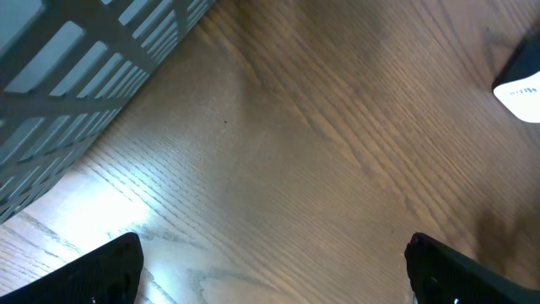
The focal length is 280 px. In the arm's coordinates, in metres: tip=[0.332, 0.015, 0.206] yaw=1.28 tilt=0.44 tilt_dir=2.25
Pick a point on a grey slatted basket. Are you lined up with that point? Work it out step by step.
Grey slatted basket: pixel (85, 47)
Going straight down, the gripper lands at: (221, 164)
Error right in the picture: about -0.067 m
Error up in the picture: about 0.074 m
Picture right, in the arm's axes = (cos(yaw), sin(yaw)) = (cos(1.28), sin(1.28)) = (0.287, 0.958)
Picture up, in the arm's axes = (-sin(yaw), cos(yaw)) = (-0.958, 0.287)
Move = error right * picture right + error up * picture up = -0.067 * (0.287, 0.958) + 0.074 * (-0.958, 0.287) = (-0.090, -0.043) m
New position = tip + move = (0.332, 0.015) + (-0.090, -0.043) = (0.242, -0.028) m
Length of the move = sqrt((-0.090)^2 + (-0.043)^2) = 0.100 m
Lined up (within 0.02 m)? 0.100 >= 0.02, so no
